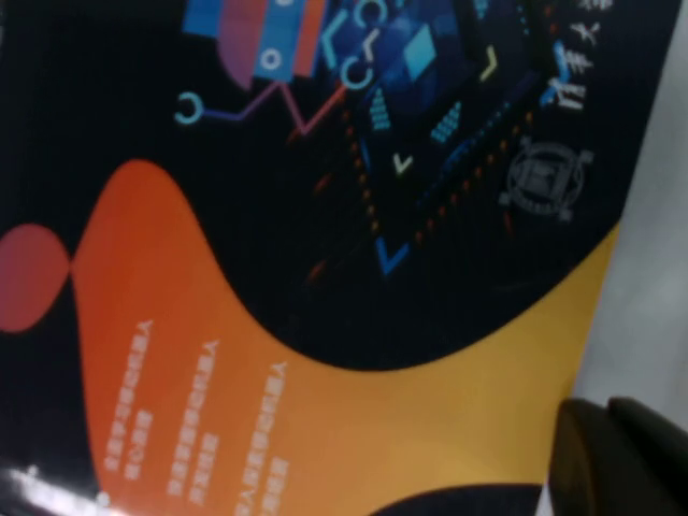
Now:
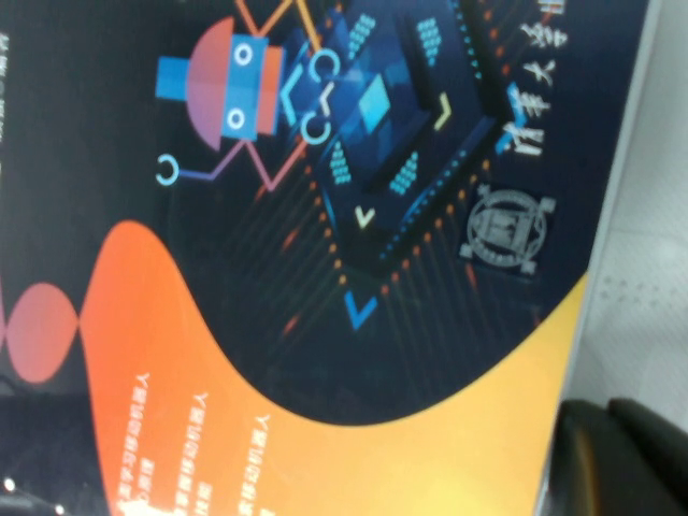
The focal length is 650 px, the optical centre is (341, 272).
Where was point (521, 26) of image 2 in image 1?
out of view
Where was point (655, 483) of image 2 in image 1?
on the gripper
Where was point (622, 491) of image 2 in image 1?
on the gripper
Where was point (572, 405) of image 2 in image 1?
on the gripper
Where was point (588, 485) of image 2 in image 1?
on the gripper
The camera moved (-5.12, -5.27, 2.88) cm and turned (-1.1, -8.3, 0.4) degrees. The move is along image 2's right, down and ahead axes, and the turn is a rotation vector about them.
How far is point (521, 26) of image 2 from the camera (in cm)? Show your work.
Same point in image 1: out of view, so can't triangulate
Depth ≈ 10.6 cm
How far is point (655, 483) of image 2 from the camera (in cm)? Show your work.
Same point in image 1: it moves with the camera, so can't triangulate
Depth ≈ 8.6 cm
